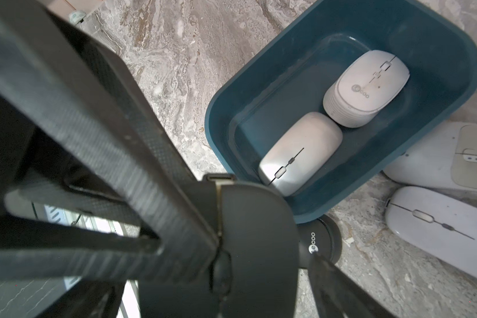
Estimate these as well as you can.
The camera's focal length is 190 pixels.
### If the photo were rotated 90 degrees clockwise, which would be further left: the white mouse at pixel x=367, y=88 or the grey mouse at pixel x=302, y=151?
the grey mouse

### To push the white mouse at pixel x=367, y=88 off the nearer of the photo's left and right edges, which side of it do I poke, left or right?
left

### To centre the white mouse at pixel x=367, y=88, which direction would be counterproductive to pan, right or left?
left

